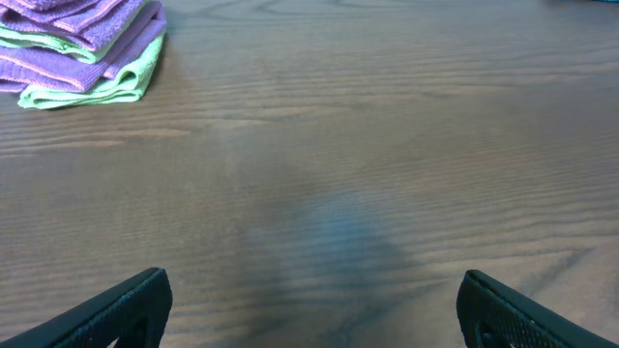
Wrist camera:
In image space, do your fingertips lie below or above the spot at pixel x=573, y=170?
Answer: below
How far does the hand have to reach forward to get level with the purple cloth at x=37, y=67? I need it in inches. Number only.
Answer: 9.3
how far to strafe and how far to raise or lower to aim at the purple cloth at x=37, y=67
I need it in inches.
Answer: left by 10.2, up by 1.3
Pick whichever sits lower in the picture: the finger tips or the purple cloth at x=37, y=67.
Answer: the finger tips
